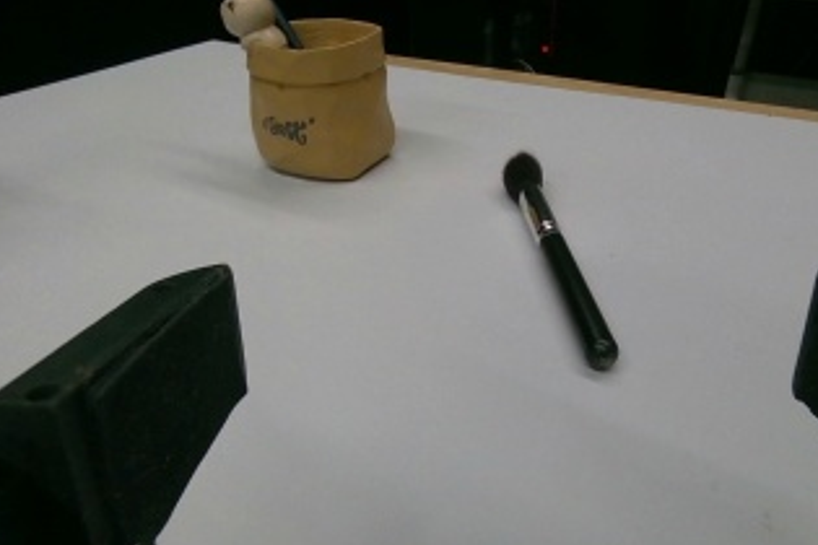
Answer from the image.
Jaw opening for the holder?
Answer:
Something like 7.7 cm.
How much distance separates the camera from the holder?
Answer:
Looks like 30.3 cm.
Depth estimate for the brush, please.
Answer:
Roughly 22.8 cm from the viewpoint.
